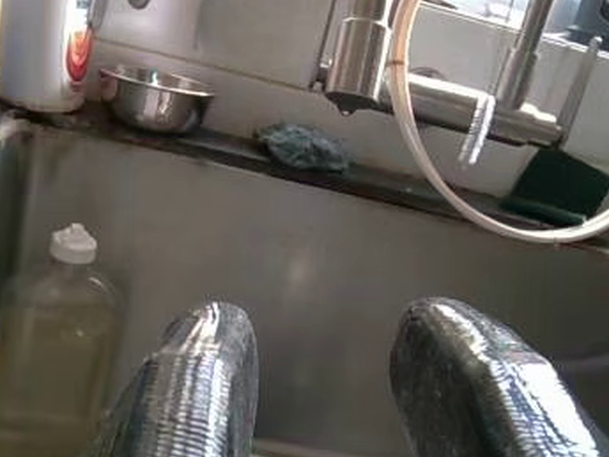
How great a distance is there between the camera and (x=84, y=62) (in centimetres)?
49.7

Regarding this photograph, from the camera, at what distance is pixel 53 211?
498 millimetres

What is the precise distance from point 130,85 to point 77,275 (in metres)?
0.135

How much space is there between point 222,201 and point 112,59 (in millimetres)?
135

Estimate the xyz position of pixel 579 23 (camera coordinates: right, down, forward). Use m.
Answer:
(0.226, -0.168, 0.597)

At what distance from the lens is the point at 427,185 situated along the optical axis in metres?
0.543

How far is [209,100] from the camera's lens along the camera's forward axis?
50.9cm

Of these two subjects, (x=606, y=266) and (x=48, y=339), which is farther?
(x=606, y=266)

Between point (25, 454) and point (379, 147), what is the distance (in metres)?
0.341

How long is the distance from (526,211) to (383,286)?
0.412 ft

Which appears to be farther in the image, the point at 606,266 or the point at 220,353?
the point at 606,266

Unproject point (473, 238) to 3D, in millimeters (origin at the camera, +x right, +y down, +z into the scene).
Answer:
(125, 7, 529)

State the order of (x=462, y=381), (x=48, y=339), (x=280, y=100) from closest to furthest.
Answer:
1. (x=462, y=381)
2. (x=48, y=339)
3. (x=280, y=100)

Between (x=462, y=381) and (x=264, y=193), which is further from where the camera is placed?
(x=264, y=193)

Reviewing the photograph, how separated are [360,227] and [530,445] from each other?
460 millimetres

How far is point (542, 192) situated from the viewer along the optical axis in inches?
22.49

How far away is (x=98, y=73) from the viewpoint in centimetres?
52.1

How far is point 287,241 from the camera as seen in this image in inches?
20.50

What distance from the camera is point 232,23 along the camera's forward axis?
0.530 meters

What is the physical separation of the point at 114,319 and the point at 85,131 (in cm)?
13.2

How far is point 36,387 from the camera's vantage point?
47.4cm

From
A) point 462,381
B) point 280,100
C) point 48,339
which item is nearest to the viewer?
point 462,381

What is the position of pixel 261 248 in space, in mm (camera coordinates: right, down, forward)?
(-32, 15, 520)
